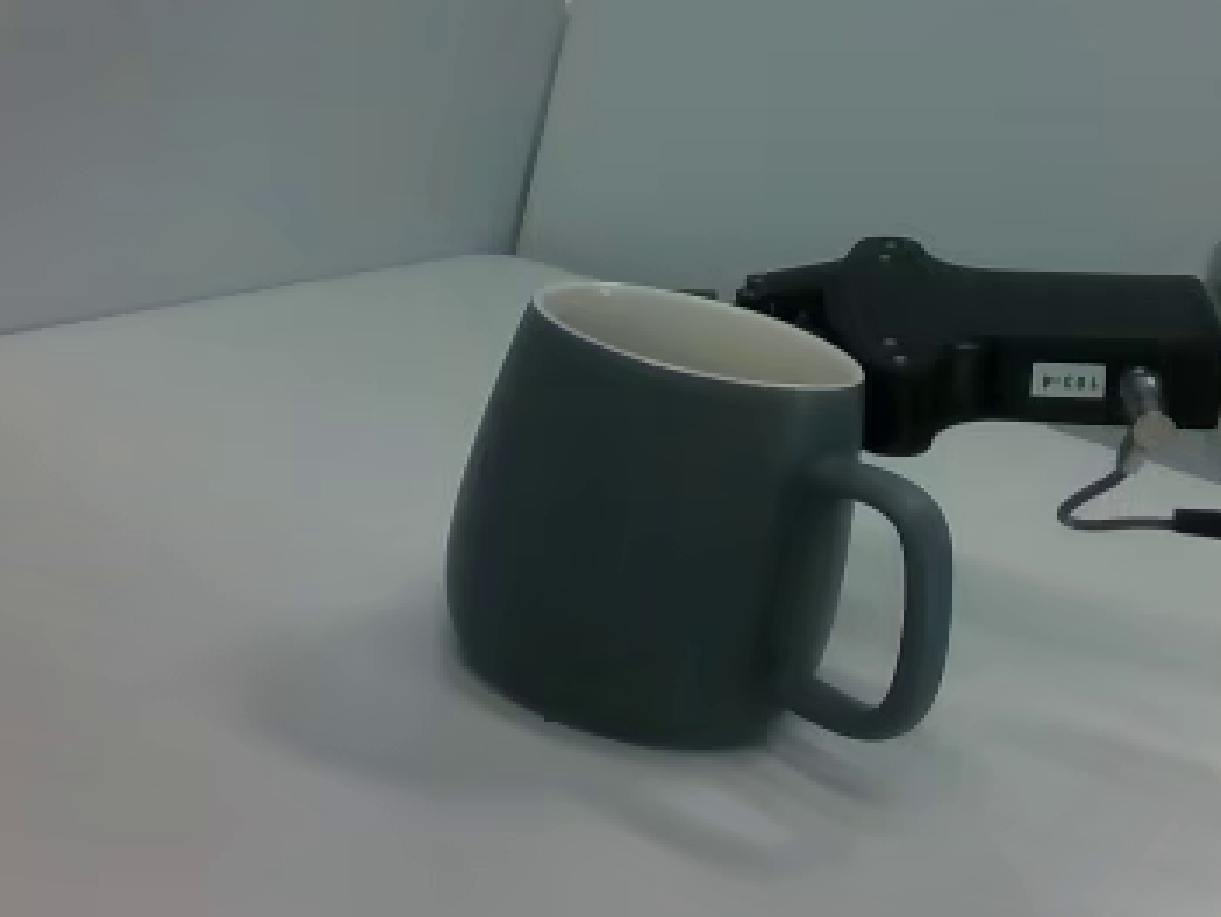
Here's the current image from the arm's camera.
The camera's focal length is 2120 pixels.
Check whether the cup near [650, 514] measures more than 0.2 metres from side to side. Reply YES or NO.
NO
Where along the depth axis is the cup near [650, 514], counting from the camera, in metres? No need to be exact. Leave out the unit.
0.47
